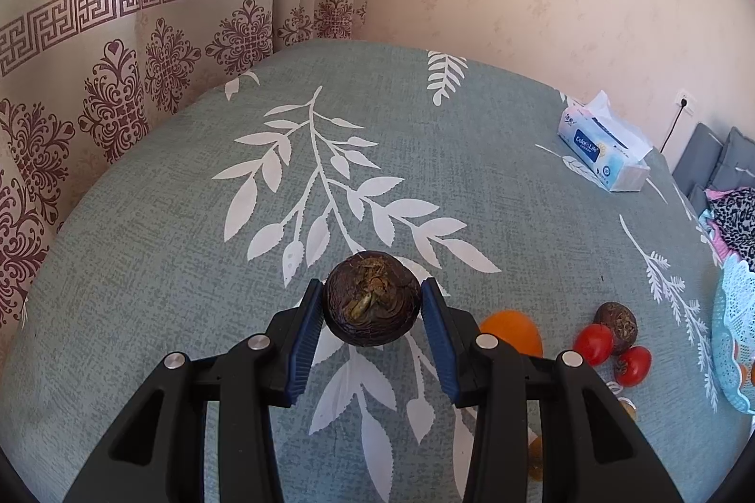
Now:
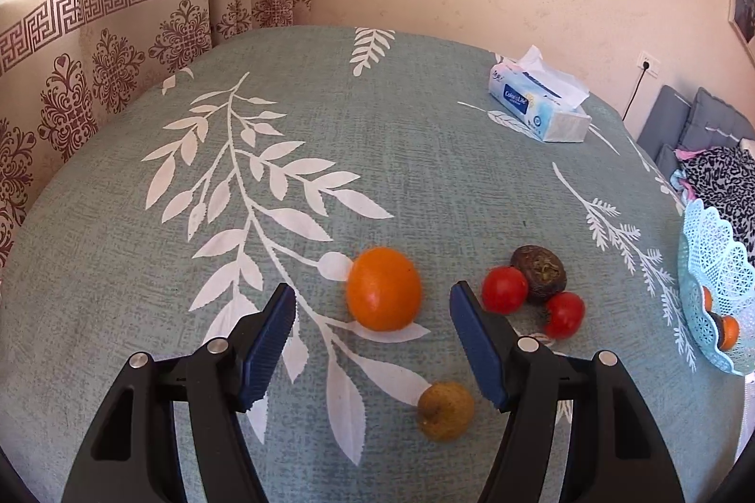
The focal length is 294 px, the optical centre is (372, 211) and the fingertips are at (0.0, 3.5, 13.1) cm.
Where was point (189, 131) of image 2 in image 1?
[269, 150]
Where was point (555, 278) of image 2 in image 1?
[632, 334]
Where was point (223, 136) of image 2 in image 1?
[310, 161]
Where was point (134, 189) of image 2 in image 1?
[206, 213]
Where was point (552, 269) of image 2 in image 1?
[630, 326]
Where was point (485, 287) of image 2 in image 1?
[578, 342]
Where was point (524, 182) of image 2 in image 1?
[600, 235]
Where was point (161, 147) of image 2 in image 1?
[236, 165]
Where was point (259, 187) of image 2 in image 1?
[362, 228]
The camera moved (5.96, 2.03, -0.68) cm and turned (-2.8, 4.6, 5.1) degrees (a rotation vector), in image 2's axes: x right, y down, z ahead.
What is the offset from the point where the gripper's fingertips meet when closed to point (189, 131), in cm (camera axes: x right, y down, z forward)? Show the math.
Same point in image 1: (269, 150)
Lens distortion: too large to triangulate
Depth by eye: about 22.3 cm
Right of the camera: about -16.6 cm
Down from the camera: about -7.3 cm
From the fingertips = (right, down, depth) - fingertips = (-16.6, -7.3, 22.3) - (0.0, 3.5, 13.1) = (-16.6, -10.8, 9.2) cm
Between the fingers? no
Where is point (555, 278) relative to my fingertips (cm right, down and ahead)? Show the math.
Same point in image 1: (632, 334)
Lens distortion: too large to triangulate
Depth by eye: about 14.8 cm
Right of the camera: about 11.0 cm
Down from the camera: about 4.0 cm
From the fingertips = (right, down, depth) - fingertips = (11.0, 4.0, 14.8) - (0.0, 3.5, 13.1) = (11.0, 0.5, 1.7) cm
Between the fingers? no
